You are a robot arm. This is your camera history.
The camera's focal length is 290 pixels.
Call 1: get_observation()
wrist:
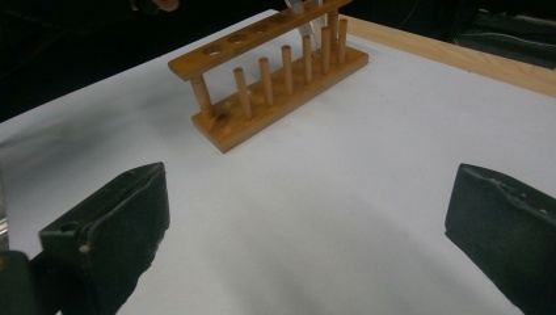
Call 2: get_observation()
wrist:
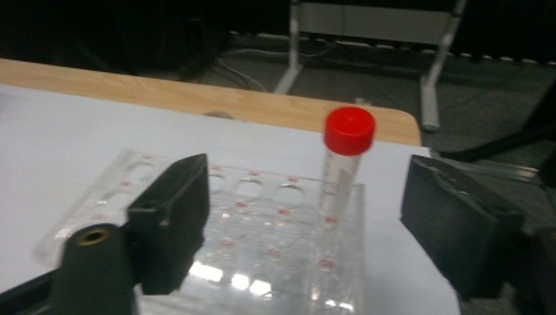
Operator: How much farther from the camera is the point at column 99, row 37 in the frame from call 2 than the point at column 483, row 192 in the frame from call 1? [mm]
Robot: 1293 mm
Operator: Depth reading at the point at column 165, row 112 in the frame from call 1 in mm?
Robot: 373 mm
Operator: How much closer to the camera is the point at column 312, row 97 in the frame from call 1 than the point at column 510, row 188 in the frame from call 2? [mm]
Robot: 698 mm
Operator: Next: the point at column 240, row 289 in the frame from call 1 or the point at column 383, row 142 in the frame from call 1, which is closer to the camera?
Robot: the point at column 240, row 289 in the frame from call 1
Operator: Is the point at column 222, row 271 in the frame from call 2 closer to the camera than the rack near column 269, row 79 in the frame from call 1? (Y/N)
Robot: Y
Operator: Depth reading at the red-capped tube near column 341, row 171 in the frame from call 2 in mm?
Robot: 129 mm
